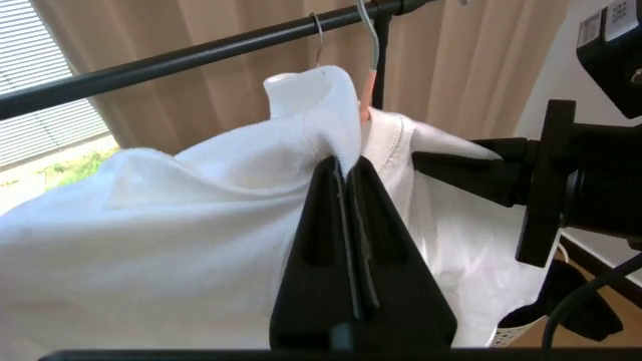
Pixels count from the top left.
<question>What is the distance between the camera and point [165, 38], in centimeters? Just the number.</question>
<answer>51.8</answer>
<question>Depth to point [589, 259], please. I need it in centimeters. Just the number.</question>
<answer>140.1</answer>
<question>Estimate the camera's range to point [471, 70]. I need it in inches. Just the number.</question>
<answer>37.4</answer>
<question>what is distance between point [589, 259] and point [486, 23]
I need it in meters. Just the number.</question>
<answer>1.193</answer>
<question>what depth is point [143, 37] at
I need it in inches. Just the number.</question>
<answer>20.0</answer>
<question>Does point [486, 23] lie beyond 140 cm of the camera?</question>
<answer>No.</answer>
